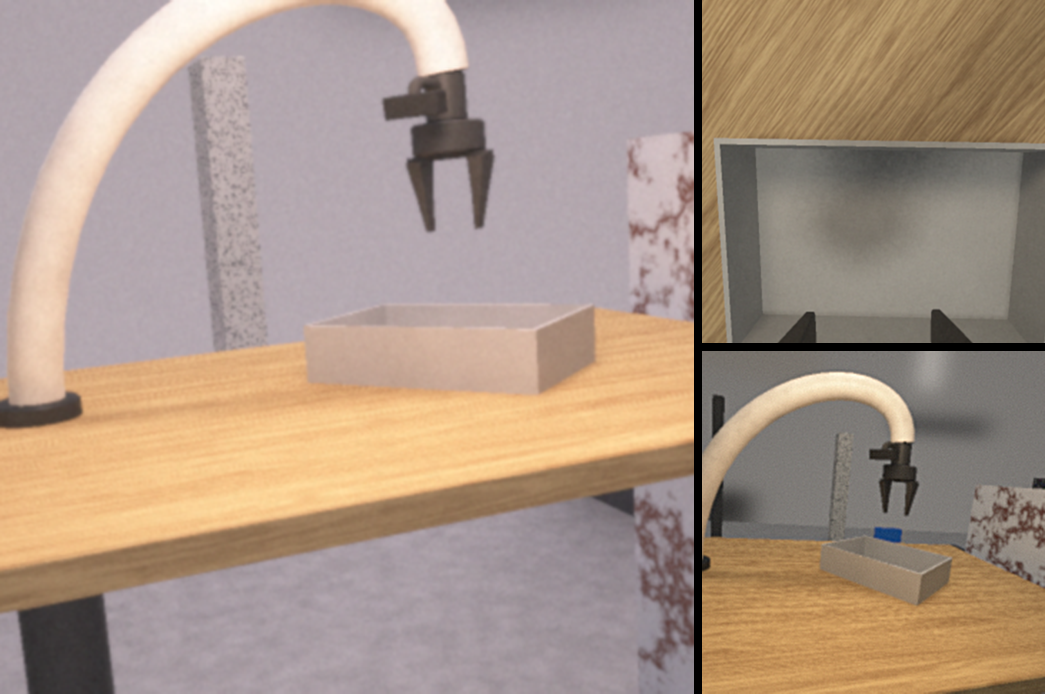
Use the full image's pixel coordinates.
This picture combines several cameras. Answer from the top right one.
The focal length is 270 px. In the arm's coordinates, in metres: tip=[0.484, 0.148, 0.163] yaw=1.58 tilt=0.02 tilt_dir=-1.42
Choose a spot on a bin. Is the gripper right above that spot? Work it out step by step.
Bin: at (891, 245)
Where the gripper would land: (875, 236)
Offset right in the image: about 0.016 m
Offset up in the image: about -0.010 m
Image right, in the arm's axes = (cos(yaw), sin(yaw)) = (cos(1.58), sin(1.58)) = (-0.009, 1.000)
Image up, in the arm's axes = (-sin(yaw), cos(yaw)) = (-1.000, -0.009)
Move = offset right * image right + offset up * image up = 0.016 * (-0.009, 1.000) + (-0.010) * (-1.000, -0.009) = (0.010, 0.016) m
New position = tip + move = (0.484, 0.148) + (0.010, 0.016) = (0.494, 0.164) m
Length of the move = sqrt(0.010^2 + 0.016^2) = 0.019 m
Lined up (within 0.02 m)? 0.019 < 0.02, so yes
